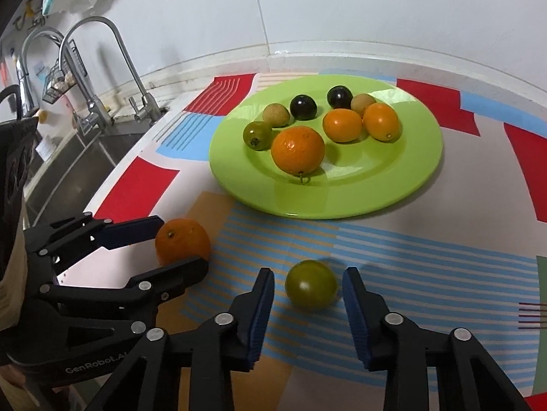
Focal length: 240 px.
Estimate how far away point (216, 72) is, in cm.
33.5
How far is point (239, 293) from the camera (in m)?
0.14
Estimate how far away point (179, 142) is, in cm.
25.8
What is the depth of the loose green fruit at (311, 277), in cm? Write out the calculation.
True size ≈ 2.8 cm
Edge pixels: (311, 259), (311, 311)
Apparent size = 311 - 259 = 52 px
Distance = focal length × true size / apparent size = 240 × 2.8 / 52 = 12.9 cm
